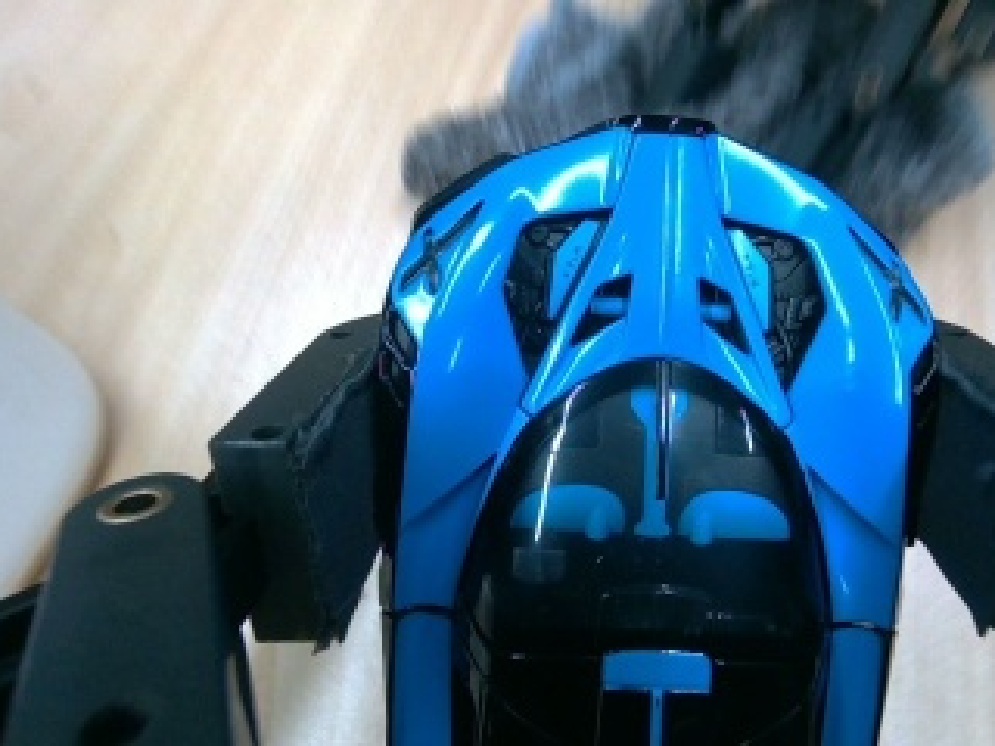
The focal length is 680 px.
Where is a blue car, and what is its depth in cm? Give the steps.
Location: (654, 349)
Opposite edges: (406, 432), (909, 429)
Apparent size = √((909 - 406)² + (432 - 429)²) = 503 px
Real size ≈ 5.7 cm
Depth = focal length × real size / apparent size = 680 × 5.7 / 503 = 7.7 cm
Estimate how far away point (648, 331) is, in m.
0.074
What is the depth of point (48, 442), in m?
0.162
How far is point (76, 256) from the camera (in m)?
0.217
